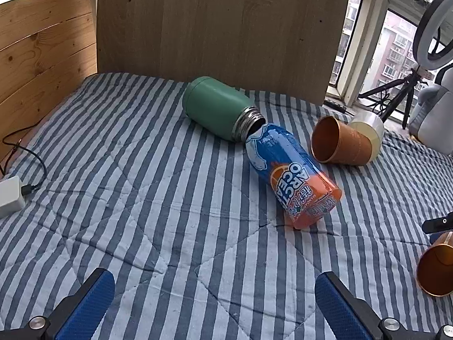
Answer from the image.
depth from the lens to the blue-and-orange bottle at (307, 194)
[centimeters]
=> approximately 23.0 cm
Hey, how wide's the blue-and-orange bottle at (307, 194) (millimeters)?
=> approximately 56 mm
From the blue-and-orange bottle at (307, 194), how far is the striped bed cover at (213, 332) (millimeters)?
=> approximately 157 mm
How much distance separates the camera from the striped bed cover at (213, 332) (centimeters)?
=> approximately 18.6 cm
